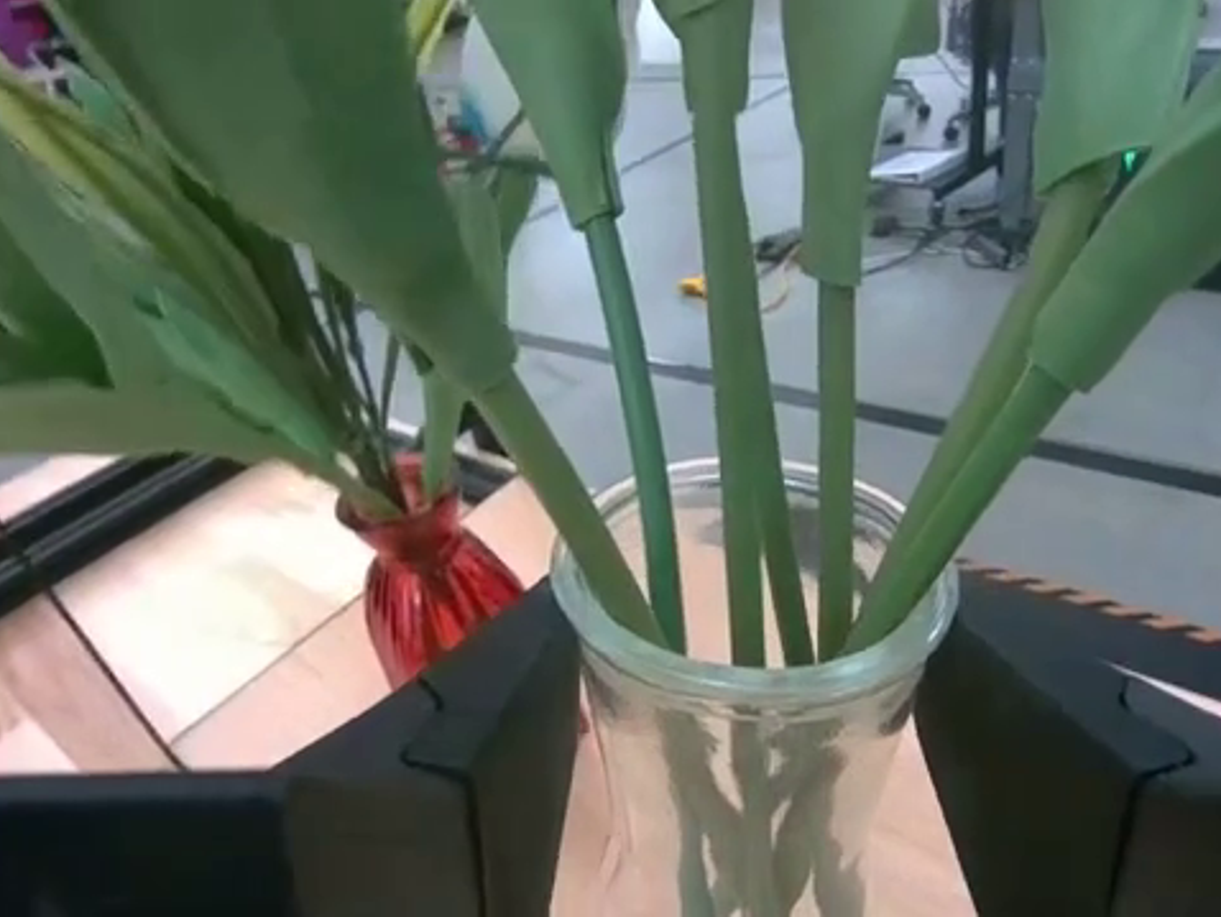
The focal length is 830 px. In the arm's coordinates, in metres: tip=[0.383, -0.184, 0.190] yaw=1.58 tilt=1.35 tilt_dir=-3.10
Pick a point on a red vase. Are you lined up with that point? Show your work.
Red vase: at (430, 583)
Spot straight below the gripper: below the picture
Error right in the picture ≈ -0.091 m
Error up in the picture ≈ 0.106 m
Picture right, in the arm's axes = (cos(yaw), sin(yaw)) = (cos(1.58), sin(1.58)) = (-0.009, 1.000)
Picture up, in the arm's axes = (-sin(yaw), cos(yaw)) = (-1.000, -0.009)
Move = error right · picture right + error up · picture up = -0.091 · (-0.009, 1.000) + 0.106 · (-1.000, -0.009) = (-0.105, -0.092) m
New position = tip + move = (0.383, -0.184) + (-0.105, -0.092) = (0.278, -0.276) m
Distance to move = √((-0.105)² + (-0.092)²) = 0.140 m
Lined up (within 0.02 m)? 0.140 ≥ 0.02, so no
